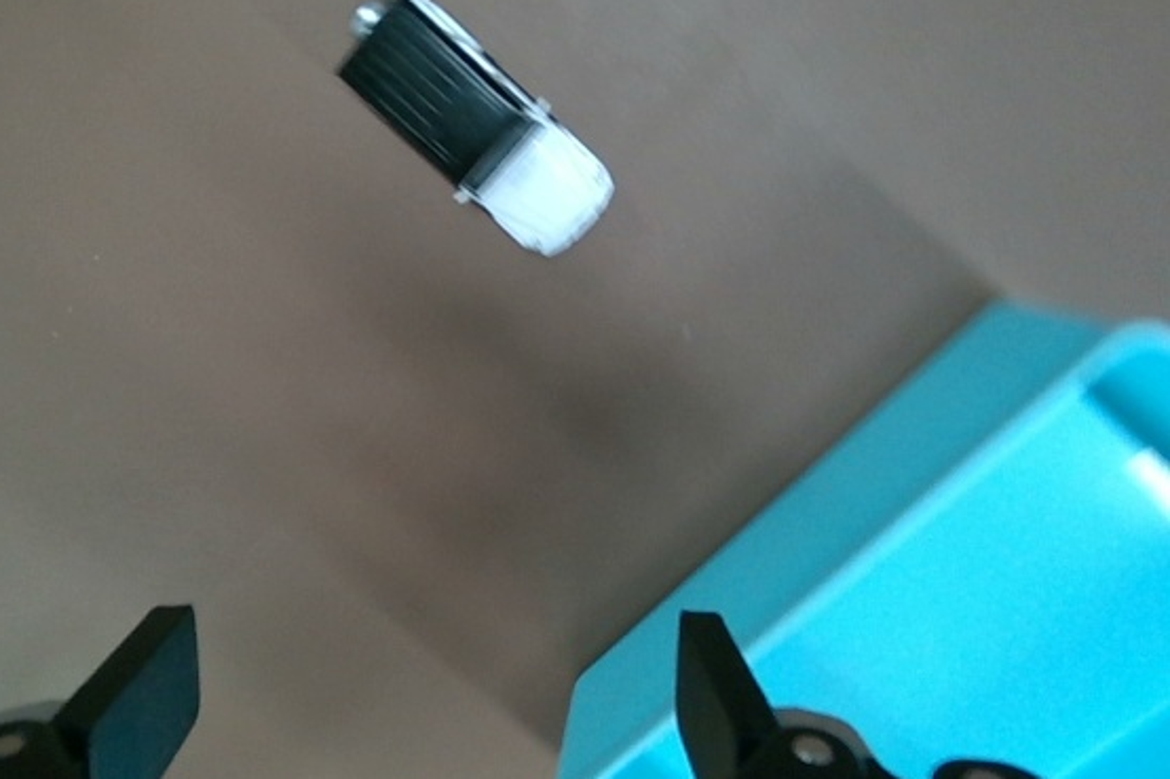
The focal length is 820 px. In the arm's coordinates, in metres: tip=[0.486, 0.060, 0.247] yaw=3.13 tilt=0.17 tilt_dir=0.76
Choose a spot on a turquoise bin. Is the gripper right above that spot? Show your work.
Turquoise bin: pixel (951, 590)
Going straight down, the gripper lands at: (532, 339)
Offset right in the image ≈ 0.213 m
Offset up in the image ≈ -0.128 m
Image right, in the arm's axes = (cos(yaw), sin(yaw)) = (cos(3.13), sin(3.13)) = (-1.000, 0.012)
Image up, in the arm's axes = (-sin(yaw), cos(yaw)) = (-0.012, -1.000)
Move = offset right * image right + offset up * image up = 0.213 * (-1.000, 0.012) + (-0.128) * (-0.012, -1.000) = (-0.211, 0.131) m
New position = tip + move = (0.486, 0.060) + (-0.211, 0.131) = (0.275, 0.191) m
Length of the move = sqrt((-0.211)^2 + 0.131^2) = 0.248 m
Lined up (within 0.02 m)? 0.248 >= 0.02, so no
